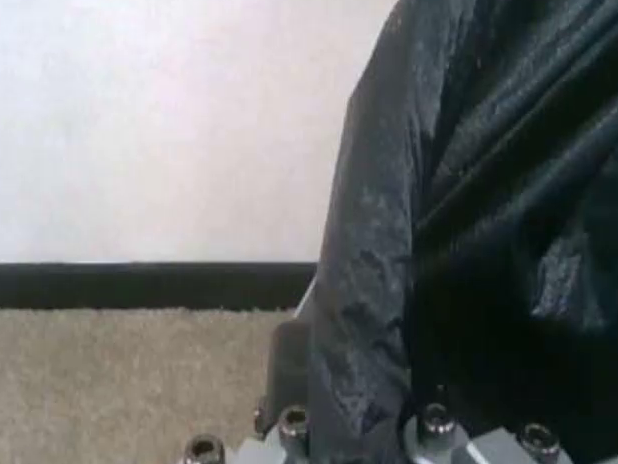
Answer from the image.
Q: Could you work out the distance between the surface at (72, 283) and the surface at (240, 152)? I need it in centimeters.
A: Roughly 24.7 centimeters.
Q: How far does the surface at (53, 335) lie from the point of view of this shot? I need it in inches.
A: Roughly 22.2 inches.
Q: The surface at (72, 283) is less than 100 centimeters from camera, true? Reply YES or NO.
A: YES
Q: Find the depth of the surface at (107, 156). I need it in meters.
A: It's roughly 0.492 meters from the lens.
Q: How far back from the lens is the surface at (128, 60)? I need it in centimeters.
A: 44.1 centimeters or so.
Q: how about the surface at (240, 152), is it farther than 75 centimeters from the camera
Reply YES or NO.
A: NO
